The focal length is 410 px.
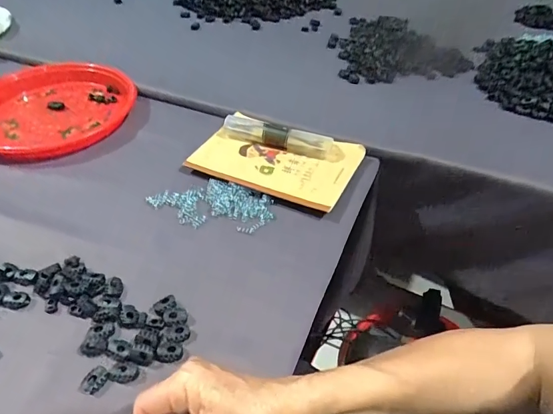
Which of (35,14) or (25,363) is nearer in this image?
(25,363)

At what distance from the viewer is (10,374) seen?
0.354 metres

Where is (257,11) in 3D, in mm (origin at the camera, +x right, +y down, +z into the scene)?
(-44, -453, 960)

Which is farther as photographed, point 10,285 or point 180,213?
point 180,213

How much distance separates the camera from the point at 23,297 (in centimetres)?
40.9

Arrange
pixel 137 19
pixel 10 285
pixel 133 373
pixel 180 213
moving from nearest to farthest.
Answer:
pixel 133 373
pixel 10 285
pixel 180 213
pixel 137 19

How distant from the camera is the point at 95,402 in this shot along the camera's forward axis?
1.119ft

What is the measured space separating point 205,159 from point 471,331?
37.5 centimetres

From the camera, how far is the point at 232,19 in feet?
3.183

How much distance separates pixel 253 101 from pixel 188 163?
845mm

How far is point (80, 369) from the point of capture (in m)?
0.357

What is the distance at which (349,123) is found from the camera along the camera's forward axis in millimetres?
1397

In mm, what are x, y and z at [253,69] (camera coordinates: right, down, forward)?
(-65, -386, 1159)

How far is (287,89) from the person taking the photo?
126.8 cm

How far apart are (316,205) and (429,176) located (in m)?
0.188

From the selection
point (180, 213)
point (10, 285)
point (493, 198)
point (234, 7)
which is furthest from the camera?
point (234, 7)

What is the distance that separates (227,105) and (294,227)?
984mm

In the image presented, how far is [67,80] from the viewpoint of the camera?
2.326ft

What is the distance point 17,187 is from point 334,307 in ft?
1.941

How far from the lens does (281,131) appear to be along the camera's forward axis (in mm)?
580

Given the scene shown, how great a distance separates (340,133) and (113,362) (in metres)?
1.226

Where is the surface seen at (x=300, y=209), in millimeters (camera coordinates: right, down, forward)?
(29, 2, 506)

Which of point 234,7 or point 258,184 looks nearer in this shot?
point 258,184
